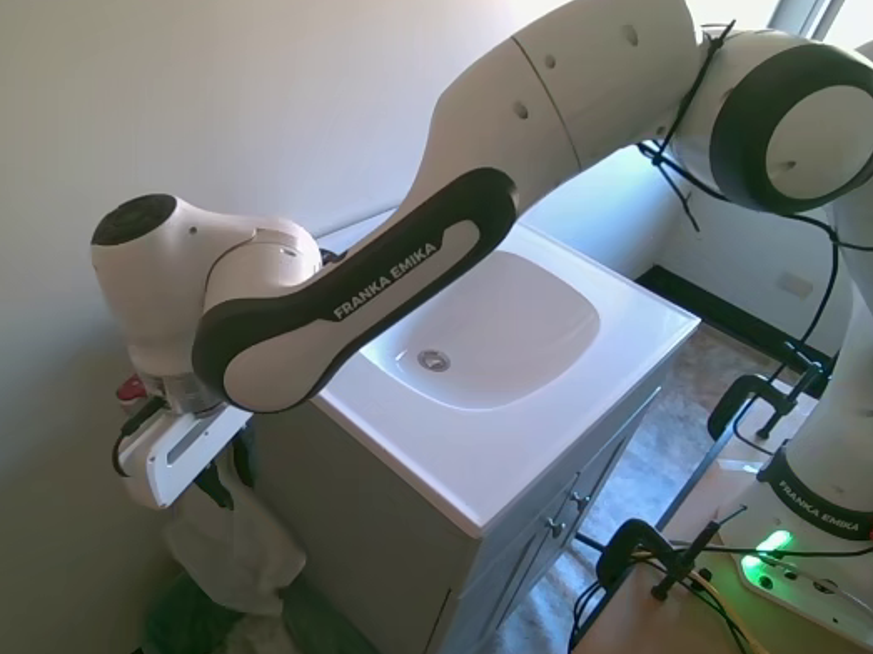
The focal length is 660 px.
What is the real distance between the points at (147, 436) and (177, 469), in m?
0.05
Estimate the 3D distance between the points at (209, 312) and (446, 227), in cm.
18.1
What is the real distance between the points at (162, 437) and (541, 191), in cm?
37.5
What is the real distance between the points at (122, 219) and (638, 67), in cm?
37.9
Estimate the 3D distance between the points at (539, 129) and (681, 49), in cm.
9.9
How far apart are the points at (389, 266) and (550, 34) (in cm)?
18.6
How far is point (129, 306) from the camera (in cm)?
51.1
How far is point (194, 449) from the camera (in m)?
0.62
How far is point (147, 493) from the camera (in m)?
0.59
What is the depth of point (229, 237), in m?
0.52
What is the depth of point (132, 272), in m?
0.49
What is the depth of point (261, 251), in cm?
51.1
